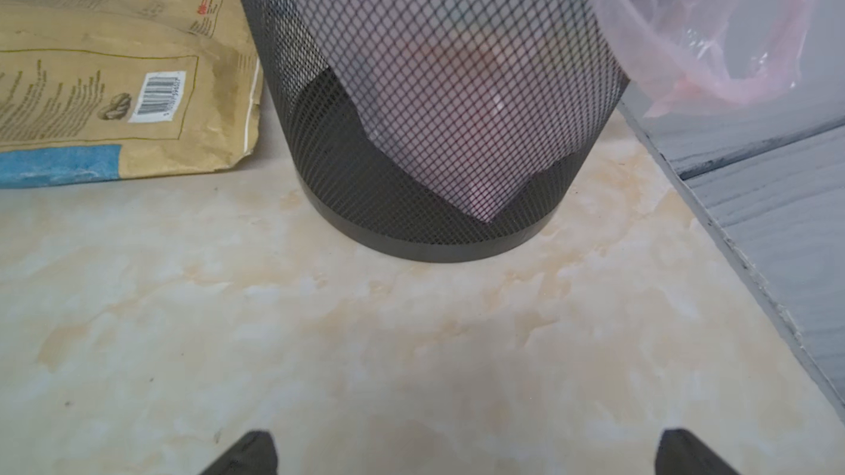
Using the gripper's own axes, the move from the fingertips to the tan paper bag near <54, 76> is 23.4cm to the left, 4.5cm up and 16.5cm forward.
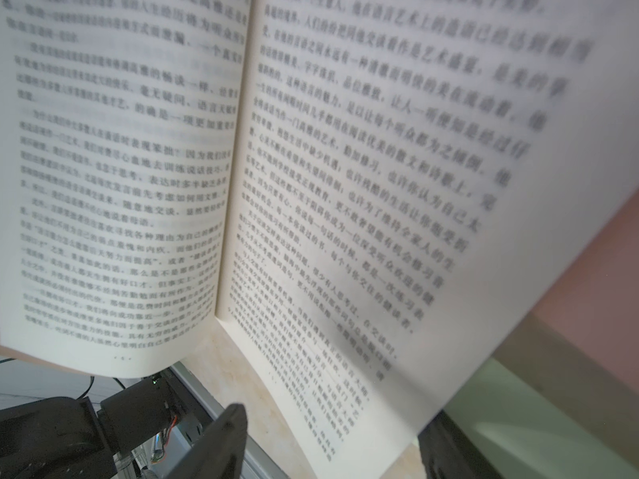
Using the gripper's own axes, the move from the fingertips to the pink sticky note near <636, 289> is 6.9cm to the right, 5.3cm up and 1.1cm back.
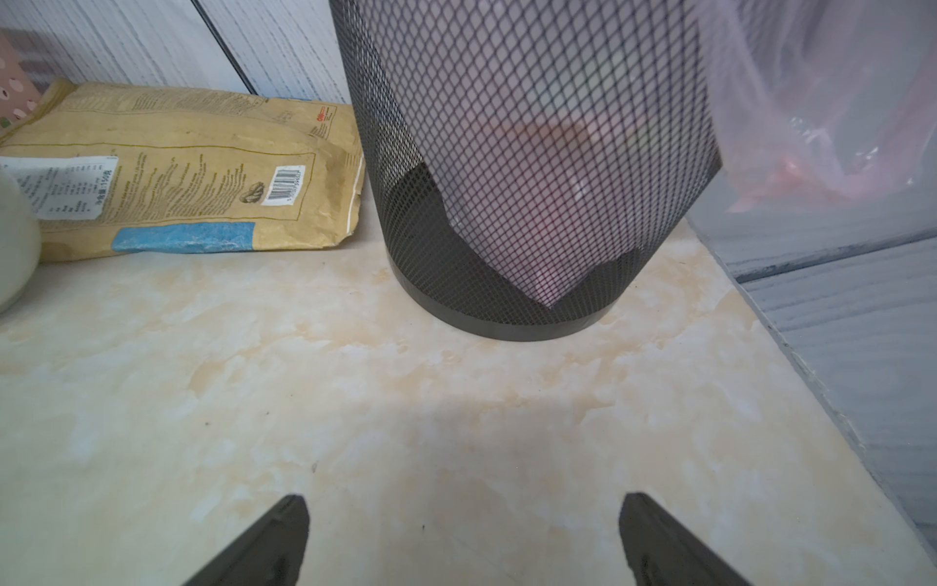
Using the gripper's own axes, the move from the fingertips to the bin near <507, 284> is 2.1cm to the right, 2.0cm up and 9.4cm forward.
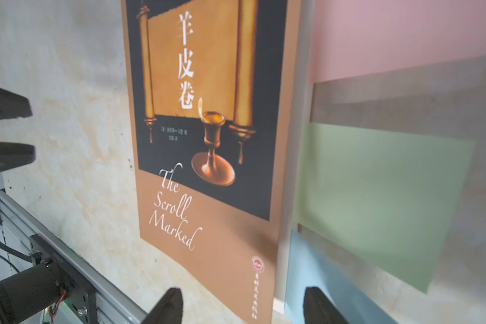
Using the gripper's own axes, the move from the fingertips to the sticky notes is 6.7cm to the right, 2.4cm up and 2.4cm forward.
